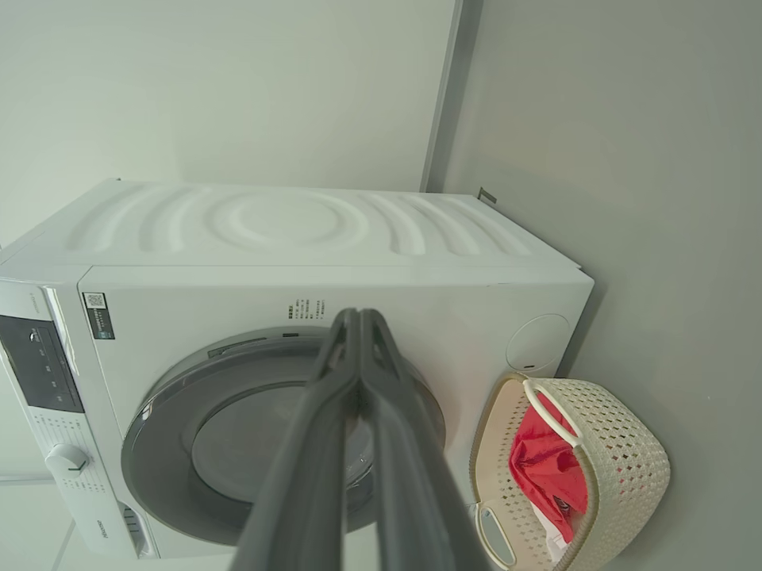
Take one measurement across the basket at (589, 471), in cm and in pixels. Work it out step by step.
Real size: about 28.6 cm
Edges: (471, 471), (669, 471)
Size in pixels = 669 - 471 = 198 px
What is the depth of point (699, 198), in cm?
44.7
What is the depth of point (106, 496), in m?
0.64
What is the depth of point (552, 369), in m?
0.60
